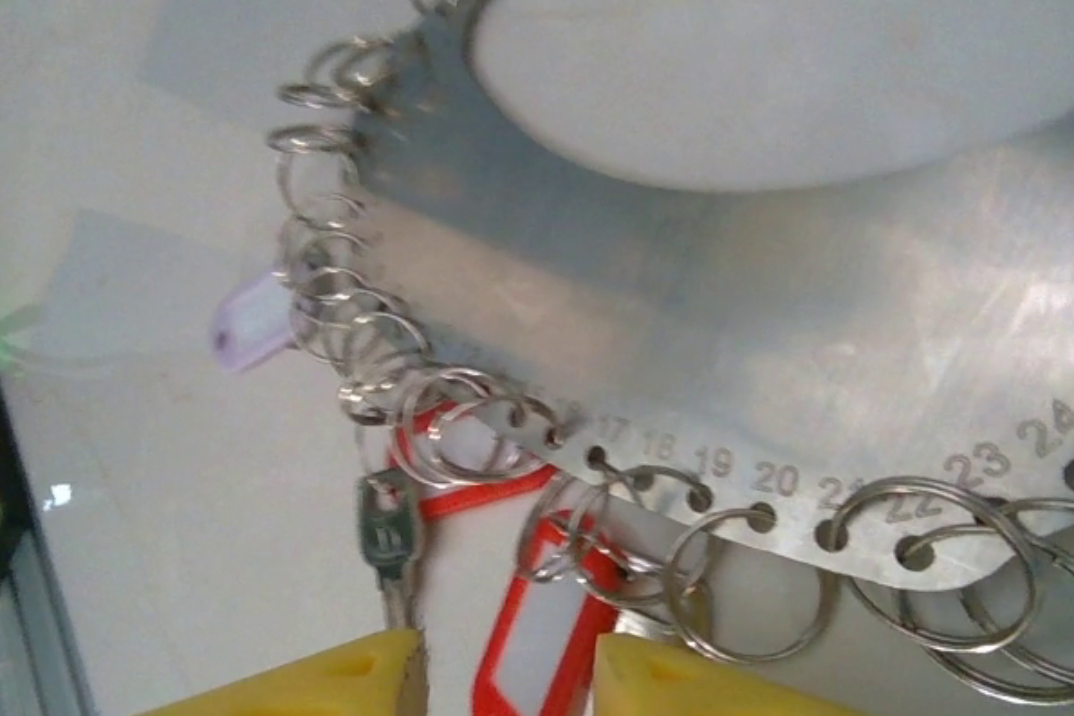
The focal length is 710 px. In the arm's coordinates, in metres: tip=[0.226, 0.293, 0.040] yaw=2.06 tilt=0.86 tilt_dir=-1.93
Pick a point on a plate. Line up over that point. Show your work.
Plate: at (793, 376)
Going straight down, the gripper lands at: (611, 637)
Gap right in the picture ≈ 0.031 m
Gap up in the picture ≈ 0.040 m
Picture right, in the arm's axes = (cos(yaw), sin(yaw)) = (cos(2.06), sin(2.06)) = (-0.470, 0.883)
Picture up, in the arm's axes = (-sin(yaw), cos(yaw)) = (-0.883, -0.470)
Move = gap right × picture right + gap up × picture up = 0.031 × (-0.470, 0.883) + 0.040 × (-0.883, -0.470) = (-0.050, 0.009) m
Target = tip + move = (0.226, 0.293) + (-0.050, 0.009) = (0.176, 0.302) m
Distance to move = √((-0.050)² + 0.009²) = 0.051 m
Already lined up (within 0.02 m)? 0.051 ≥ 0.02, so no
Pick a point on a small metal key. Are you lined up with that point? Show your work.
Small metal key: at (387, 538)
Going straight down, the gripper lands at: (611, 637)
Gap right in the picture ≈ -0.052 m
Gap up in the picture ≈ 0.015 m
Picture right, in the arm's axes = (cos(yaw), sin(yaw)) = (cos(2.06), sin(2.06)) = (-0.470, 0.883)
Picture up, in the arm's axes = (-sin(yaw), cos(yaw)) = (-0.883, -0.470)
Move = gap right × picture right + gap up × picture up = -0.052 × (-0.470, 0.883) + 0.015 × (-0.883, -0.470) = (0.011, -0.053) m
Target = tip + move = (0.226, 0.293) + (0.011, -0.053) = (0.237, 0.240) m
Distance to move = √(0.011² + (-0.053)²) = 0.054 m
Lined up (within 0.02 m)? 0.054 ≥ 0.02, so no
